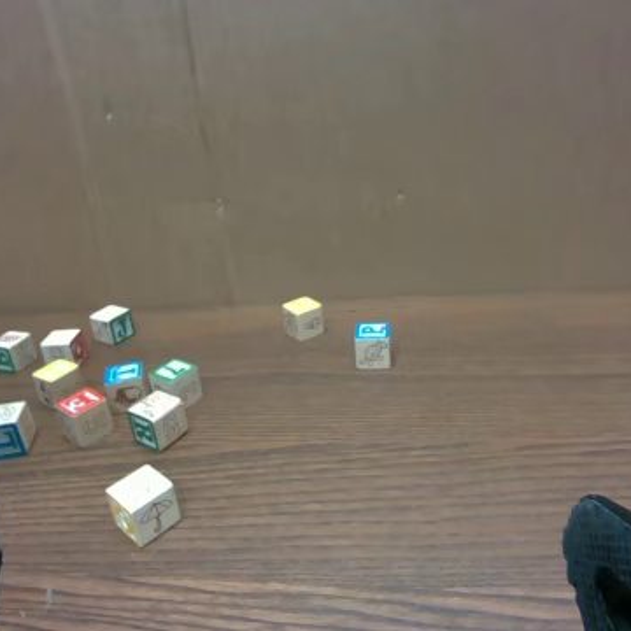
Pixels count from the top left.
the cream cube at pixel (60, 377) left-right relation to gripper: left
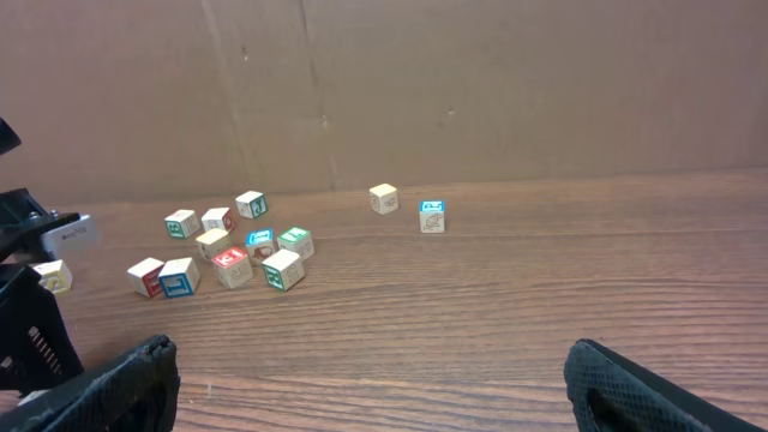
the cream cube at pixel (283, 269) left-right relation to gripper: left
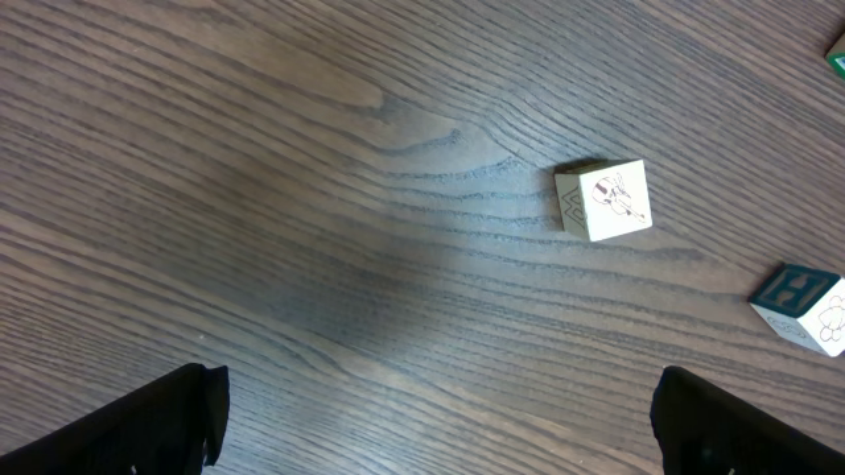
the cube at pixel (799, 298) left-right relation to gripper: right
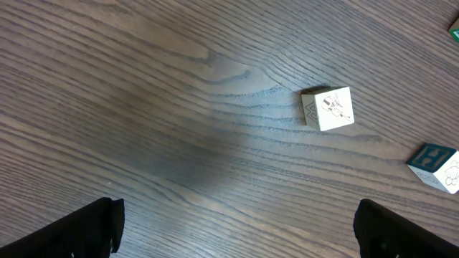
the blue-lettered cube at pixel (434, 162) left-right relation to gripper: right
